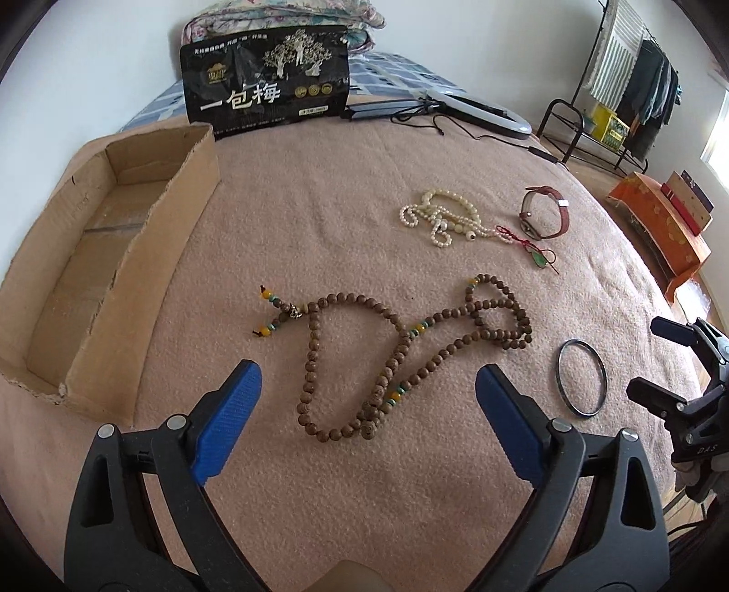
The z-distance from the camera to the point at column 540, row 102 is 1460mm.
In the depth comparison of the point at column 525, row 157 and the point at column 204, row 426, the closer one is the point at column 204, row 426.
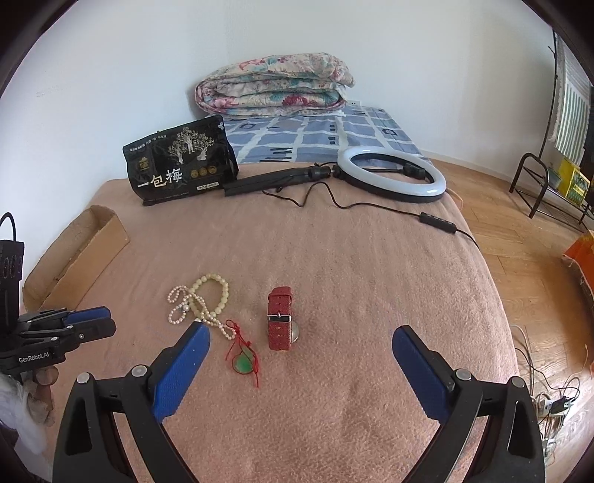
The z-distance from the camera to the point at column 394, row 100 is 1116mm.
In the depth comparison of the point at column 402, row 306 and the point at column 183, row 174, the closer one is the point at column 402, row 306.
